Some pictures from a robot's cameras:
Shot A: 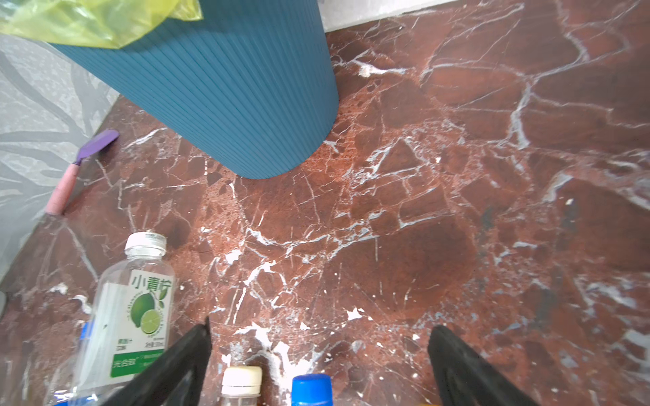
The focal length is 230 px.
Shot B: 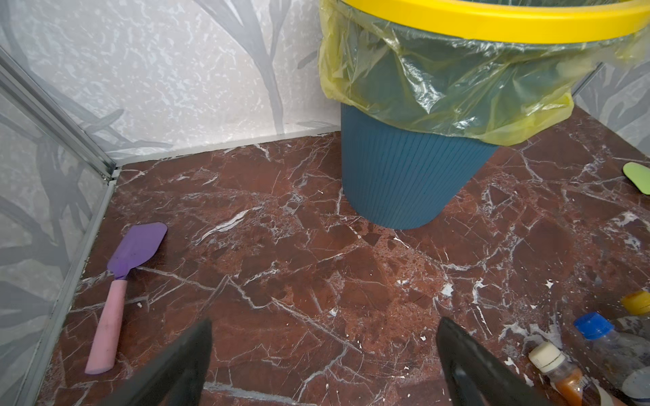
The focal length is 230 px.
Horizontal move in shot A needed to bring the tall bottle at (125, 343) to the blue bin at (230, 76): right.
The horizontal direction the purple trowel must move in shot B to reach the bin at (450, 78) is right.
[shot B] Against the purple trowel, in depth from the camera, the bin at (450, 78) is closer.
